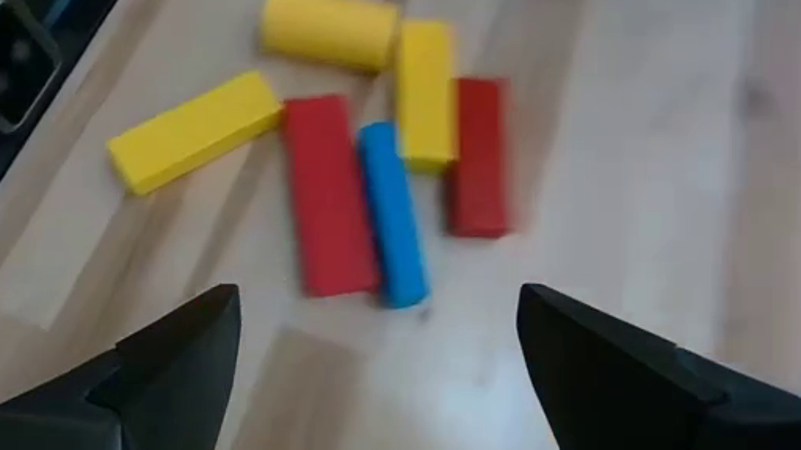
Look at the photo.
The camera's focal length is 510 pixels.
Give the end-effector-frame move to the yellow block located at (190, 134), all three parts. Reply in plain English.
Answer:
7.1 cm to the left, 1.3 cm up and 12.5 cm forward to get there.
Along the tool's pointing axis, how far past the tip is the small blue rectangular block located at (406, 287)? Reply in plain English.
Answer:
Roughly 8.0 cm.
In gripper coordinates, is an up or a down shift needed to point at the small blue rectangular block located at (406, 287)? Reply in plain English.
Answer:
To aim directly at the small blue rectangular block located at (406, 287), the end effector must shift, in its own frame, down.
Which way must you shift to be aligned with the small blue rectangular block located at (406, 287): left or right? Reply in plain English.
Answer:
From what I can see, right.
